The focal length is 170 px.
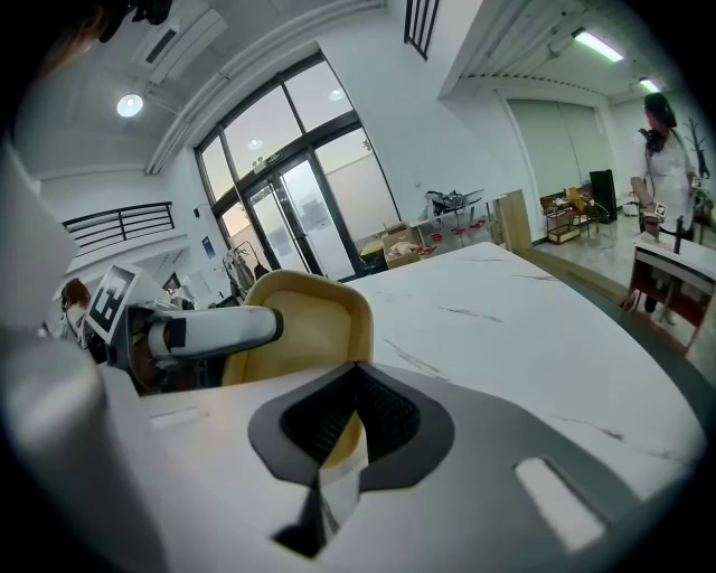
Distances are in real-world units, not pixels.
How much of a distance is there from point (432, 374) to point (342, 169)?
298.0 cm

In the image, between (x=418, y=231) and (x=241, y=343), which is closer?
(x=241, y=343)

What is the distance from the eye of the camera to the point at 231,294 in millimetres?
3238

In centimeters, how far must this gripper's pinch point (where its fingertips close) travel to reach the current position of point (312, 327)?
6.8

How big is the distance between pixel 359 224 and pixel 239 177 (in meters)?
2.63

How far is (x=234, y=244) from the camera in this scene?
3210 millimetres

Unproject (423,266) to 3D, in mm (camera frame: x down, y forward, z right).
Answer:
(-46, 514, 205)

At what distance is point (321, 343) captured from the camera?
0.529 feet

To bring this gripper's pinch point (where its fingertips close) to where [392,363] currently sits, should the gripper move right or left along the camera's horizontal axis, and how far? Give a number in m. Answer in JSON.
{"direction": "right", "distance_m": 0.055}

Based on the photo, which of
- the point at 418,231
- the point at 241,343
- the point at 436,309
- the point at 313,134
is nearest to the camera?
the point at 241,343

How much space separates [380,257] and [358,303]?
2.21 metres

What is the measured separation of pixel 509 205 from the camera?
1.54 metres

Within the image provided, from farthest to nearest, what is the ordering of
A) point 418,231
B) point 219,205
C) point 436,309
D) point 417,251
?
point 219,205
point 418,231
point 417,251
point 436,309

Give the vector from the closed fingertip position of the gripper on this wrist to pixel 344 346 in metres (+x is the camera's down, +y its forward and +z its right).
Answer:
(0.014, 0.061, -0.008)

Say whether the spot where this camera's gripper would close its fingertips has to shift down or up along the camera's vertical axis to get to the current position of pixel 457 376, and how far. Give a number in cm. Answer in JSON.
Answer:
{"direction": "down", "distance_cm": 5.6}

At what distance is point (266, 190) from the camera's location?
2.68 metres

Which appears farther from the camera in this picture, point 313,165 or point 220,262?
point 220,262

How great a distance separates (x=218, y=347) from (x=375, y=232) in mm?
2788

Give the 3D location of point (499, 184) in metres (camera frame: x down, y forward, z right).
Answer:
(-1.452, 1.879, 2.098)

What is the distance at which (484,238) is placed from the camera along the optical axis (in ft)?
5.61

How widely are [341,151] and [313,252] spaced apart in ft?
5.86

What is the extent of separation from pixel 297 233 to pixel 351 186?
4.156 ft

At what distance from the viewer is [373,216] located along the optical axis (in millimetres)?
2638

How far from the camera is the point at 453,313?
26.3 cm

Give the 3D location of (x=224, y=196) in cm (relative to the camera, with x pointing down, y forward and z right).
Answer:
(-177.7, 276.5, -280.4)

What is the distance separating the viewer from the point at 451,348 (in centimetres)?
20.4

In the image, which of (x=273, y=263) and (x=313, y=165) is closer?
(x=313, y=165)
